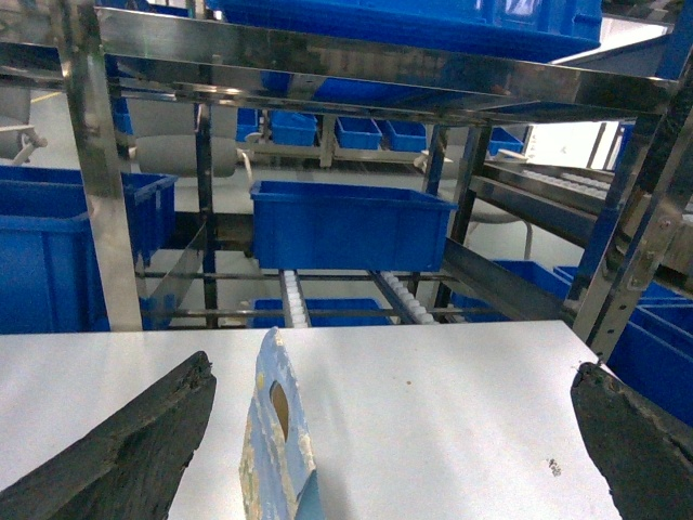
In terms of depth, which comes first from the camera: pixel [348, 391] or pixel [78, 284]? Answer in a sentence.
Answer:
Weighing pixel [348, 391] against pixel [78, 284] for camera distance, the nearer is pixel [348, 391].
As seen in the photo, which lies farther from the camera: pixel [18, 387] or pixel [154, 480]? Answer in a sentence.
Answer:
Of pixel [18, 387] and pixel [154, 480], the one with the larger depth is pixel [18, 387].
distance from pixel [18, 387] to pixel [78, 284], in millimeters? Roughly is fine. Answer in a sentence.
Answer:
distance from pixel [18, 387] to pixel [78, 284] is roughly 169 millimeters
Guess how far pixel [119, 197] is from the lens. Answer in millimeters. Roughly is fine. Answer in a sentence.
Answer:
Relative to the camera, pixel [119, 197] sits at a depth of 457 millimeters.
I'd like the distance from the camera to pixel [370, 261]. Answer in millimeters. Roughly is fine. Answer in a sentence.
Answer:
The range from the camera to pixel [370, 261] is 1032 millimeters.
